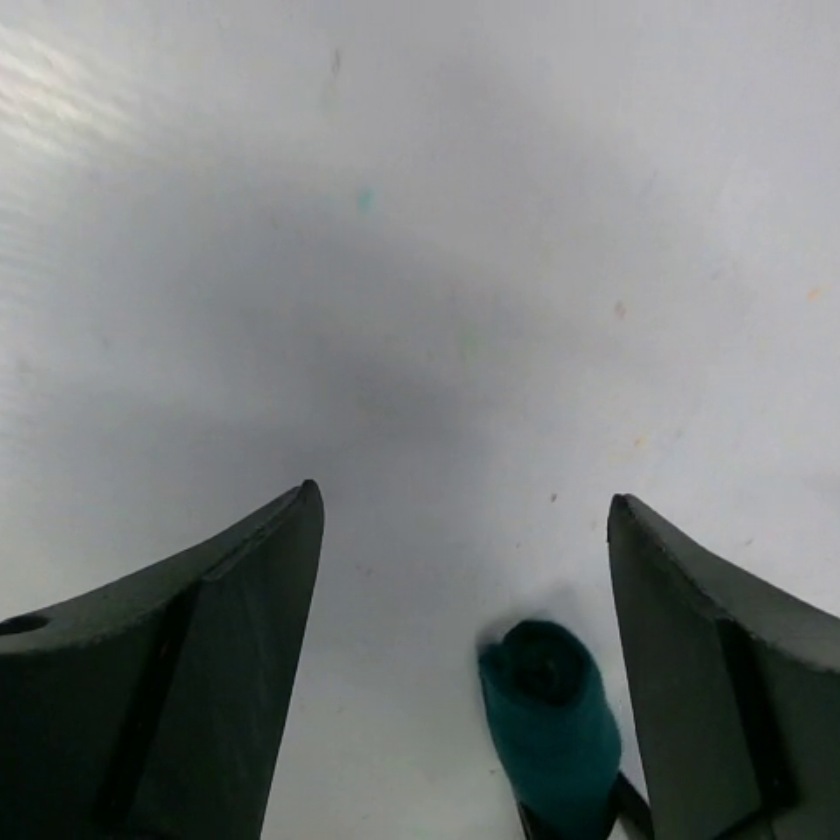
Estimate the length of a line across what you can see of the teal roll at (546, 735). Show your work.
Physical size ~ 4.6 cm
Endpoints: (497, 752), (612, 714)
Size in the image = sqrt((612 - 497)**2 + (752 - 714)**2) = 121 px
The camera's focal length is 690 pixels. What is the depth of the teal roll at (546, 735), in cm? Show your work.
Distance from the camera = focal length * physical size / size in the image = 690 * 4.6 / 121 = 26.2 cm
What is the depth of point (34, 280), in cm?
16.7
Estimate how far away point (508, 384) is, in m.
0.238
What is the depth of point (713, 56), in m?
0.237
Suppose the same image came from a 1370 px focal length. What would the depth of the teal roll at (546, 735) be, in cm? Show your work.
Distance from the camera = focal length * physical size / size in the image = 1370 * 4.6 / 121 = 52.1 cm
